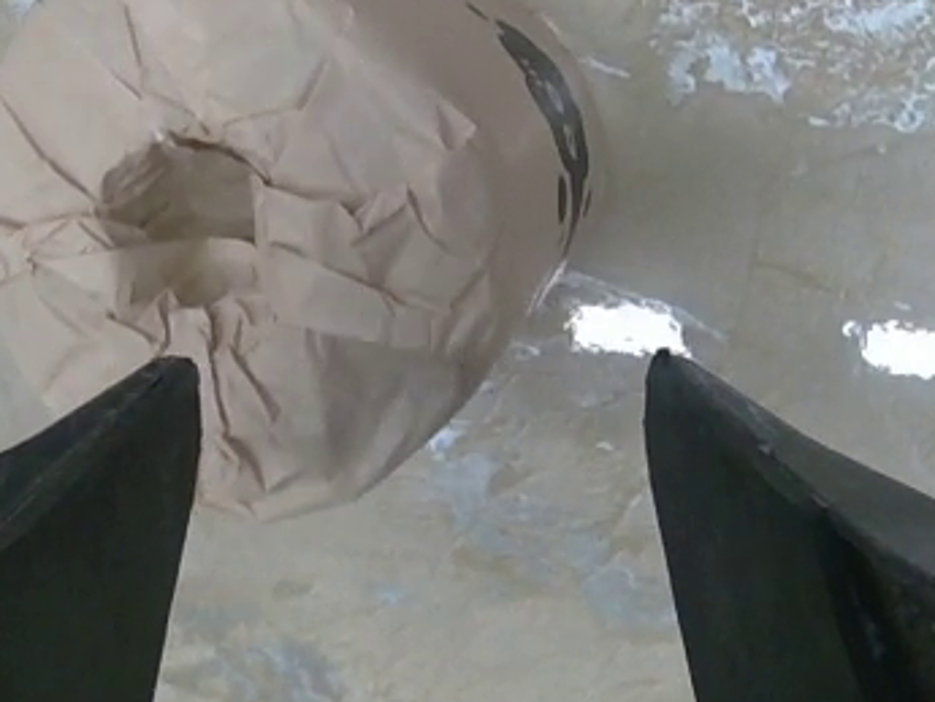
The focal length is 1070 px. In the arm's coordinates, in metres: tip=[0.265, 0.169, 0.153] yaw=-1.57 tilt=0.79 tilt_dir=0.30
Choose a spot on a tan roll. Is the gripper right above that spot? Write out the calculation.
Tan roll: pixel (275, 237)
Spot straight below the gripper: (477, 329)
Gap right in the image ≈ -0.031 m
Gap up in the image ≈ 0.016 m
Image right, in the arm's axes = (cos(yaw), sin(yaw)) = (cos(-1.57), sin(-1.57)) = (0.001, -1.000)
Image up, in the arm's axes = (-sin(yaw), cos(yaw)) = (1.000, 0.001)
Move = gap right · image right + gap up · image up = -0.031 · (0.001, -1.000) + 0.016 · (1.000, 0.001) = (0.016, 0.031) m
Goal = tip + move = (0.265, 0.169) + (0.016, 0.031) = (0.281, 0.200) m
Length of the move = √(0.016² + 0.031²) = 0.035 m
Lined up (within 0.02 m)? 0.035 ≥ 0.02, so no
